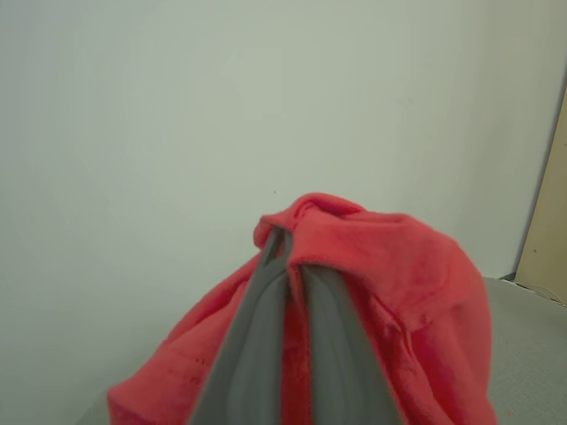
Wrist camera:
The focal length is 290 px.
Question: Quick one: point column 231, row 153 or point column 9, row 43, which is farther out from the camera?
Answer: point column 231, row 153

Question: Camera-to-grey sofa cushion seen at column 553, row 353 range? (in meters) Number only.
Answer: 0.541

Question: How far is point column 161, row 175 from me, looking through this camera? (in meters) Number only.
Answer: 0.593

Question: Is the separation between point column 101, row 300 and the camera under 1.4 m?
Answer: Yes

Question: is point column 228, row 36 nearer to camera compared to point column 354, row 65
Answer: Yes

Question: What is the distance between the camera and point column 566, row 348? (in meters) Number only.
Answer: 0.553

